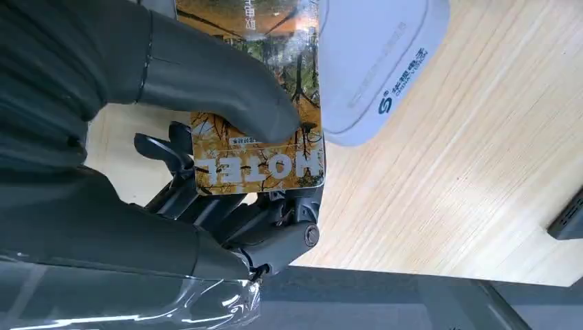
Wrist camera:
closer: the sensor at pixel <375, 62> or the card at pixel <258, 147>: card
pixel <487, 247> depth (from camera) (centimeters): 33.3
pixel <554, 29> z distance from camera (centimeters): 19.4
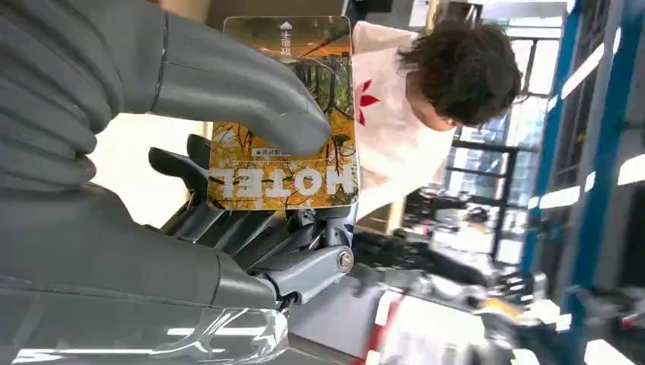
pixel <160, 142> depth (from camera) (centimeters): 45.6
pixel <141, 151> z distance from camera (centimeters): 42.8
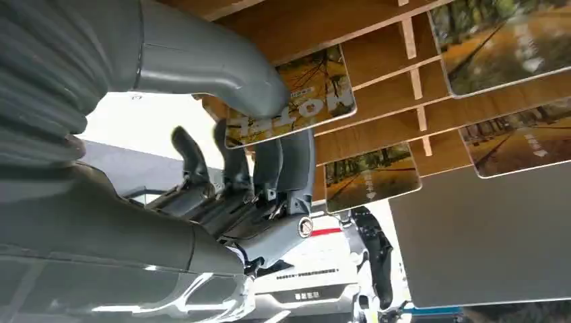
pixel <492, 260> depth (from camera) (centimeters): 25.4
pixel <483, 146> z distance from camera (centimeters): 15.5
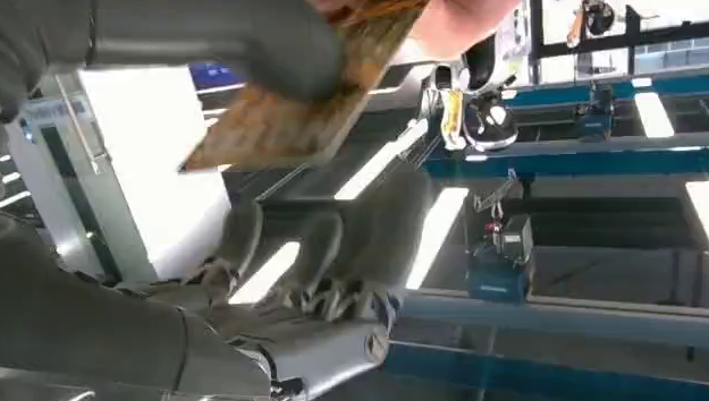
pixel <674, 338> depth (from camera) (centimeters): 221.9
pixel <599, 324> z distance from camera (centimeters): 235.4
